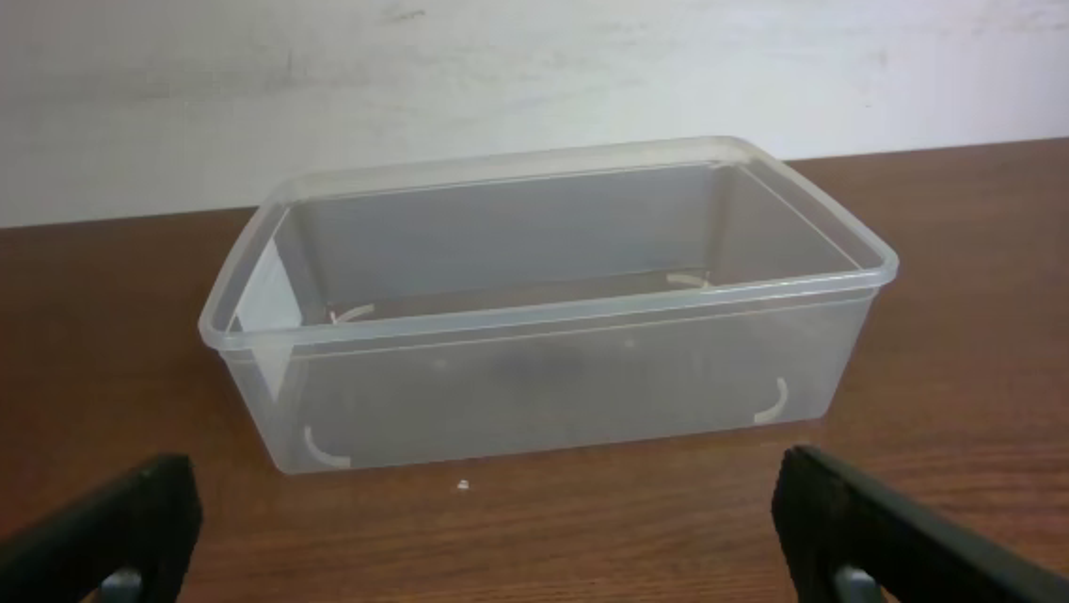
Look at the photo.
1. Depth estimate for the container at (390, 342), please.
27.0 centimetres
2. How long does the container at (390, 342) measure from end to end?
31.4 centimetres
